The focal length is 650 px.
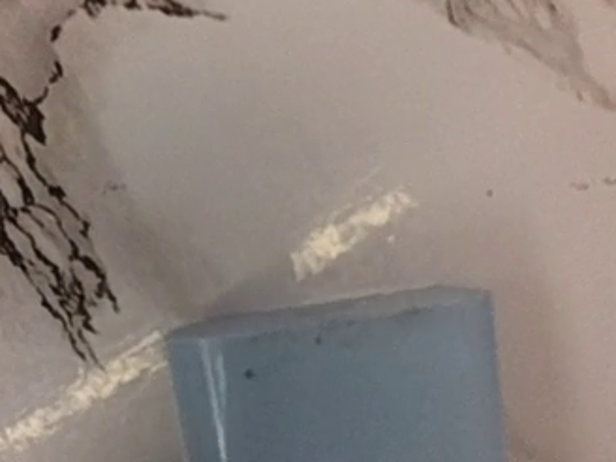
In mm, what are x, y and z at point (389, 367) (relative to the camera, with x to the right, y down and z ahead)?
(10, 16, 73)

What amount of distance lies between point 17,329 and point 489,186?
7.9 cm

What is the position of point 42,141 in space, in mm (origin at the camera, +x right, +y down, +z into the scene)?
(-42, -14, 97)

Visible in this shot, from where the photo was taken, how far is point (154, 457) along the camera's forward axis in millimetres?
95

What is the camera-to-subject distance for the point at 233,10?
101 mm

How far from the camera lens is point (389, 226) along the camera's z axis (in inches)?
4.00

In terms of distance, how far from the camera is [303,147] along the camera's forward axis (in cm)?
10.1

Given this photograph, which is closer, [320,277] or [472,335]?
[472,335]

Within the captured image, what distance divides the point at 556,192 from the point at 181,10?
0.228 feet

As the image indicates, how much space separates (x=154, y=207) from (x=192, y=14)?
0.106 feet

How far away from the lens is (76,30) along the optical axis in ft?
0.322

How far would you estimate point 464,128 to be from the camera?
0.104 metres

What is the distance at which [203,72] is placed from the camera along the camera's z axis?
100mm

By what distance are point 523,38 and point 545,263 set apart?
0.039 meters

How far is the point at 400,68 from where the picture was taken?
4.08 inches

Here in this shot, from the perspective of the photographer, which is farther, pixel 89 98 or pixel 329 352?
pixel 89 98

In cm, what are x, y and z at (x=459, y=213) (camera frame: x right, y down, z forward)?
(2.4, -0.3, 10.3)

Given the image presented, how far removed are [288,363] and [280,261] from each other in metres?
0.029

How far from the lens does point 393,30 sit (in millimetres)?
104

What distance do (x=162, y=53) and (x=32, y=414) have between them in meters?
0.061

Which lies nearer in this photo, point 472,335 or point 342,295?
point 472,335
